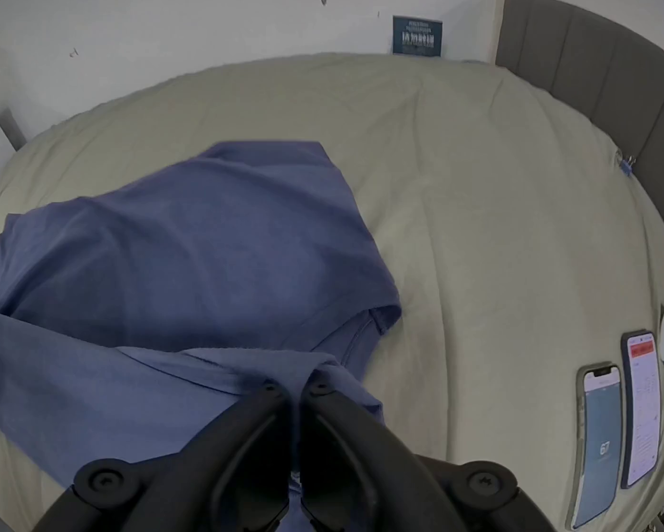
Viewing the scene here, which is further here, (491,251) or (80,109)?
(80,109)

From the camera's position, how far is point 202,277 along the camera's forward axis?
189 millimetres

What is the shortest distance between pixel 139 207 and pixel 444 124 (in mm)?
400

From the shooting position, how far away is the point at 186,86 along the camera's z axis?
53.1 centimetres

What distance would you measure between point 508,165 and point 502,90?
341mm

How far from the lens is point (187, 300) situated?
18.1 centimetres

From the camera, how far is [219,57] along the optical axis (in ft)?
2.23

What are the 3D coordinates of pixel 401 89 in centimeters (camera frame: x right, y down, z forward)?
(13.5, -31.6, 41.5)

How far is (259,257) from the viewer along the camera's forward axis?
0.652 feet

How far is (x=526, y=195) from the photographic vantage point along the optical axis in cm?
25.8

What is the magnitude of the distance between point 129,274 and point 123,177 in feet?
0.72

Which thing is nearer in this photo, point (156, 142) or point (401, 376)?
point (401, 376)

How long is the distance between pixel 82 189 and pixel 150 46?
747 millimetres

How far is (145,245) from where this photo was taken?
19.8 cm

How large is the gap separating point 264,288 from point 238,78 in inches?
23.46

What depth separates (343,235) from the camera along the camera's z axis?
20.9 cm

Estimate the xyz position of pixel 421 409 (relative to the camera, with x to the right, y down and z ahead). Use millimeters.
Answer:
(60, 93, 156)

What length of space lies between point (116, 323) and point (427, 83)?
24.26 inches

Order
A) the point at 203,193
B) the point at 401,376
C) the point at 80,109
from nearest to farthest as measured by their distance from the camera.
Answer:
the point at 401,376
the point at 203,193
the point at 80,109

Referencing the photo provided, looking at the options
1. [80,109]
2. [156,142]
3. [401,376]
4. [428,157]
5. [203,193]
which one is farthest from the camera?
[80,109]

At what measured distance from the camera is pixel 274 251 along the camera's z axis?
0.20 meters

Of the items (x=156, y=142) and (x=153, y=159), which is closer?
(x=153, y=159)

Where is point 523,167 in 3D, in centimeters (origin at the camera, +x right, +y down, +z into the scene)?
(25.7, -12.5, 28.6)
